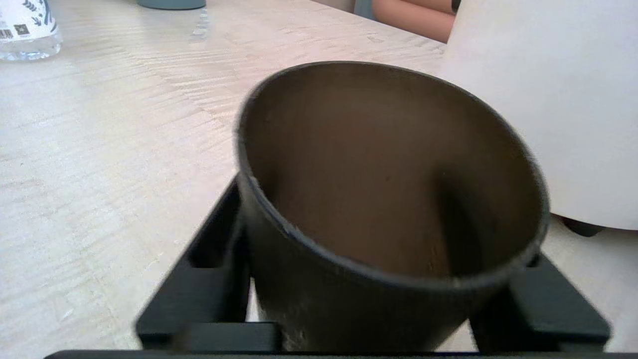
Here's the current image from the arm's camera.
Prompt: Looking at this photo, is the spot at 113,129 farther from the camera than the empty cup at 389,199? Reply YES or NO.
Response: YES

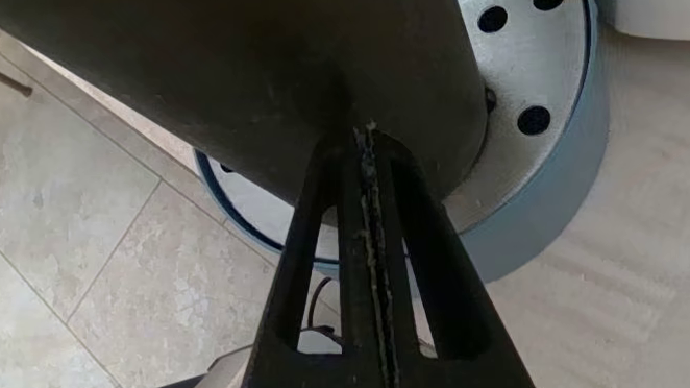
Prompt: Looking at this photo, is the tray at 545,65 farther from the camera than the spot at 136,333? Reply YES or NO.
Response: NO

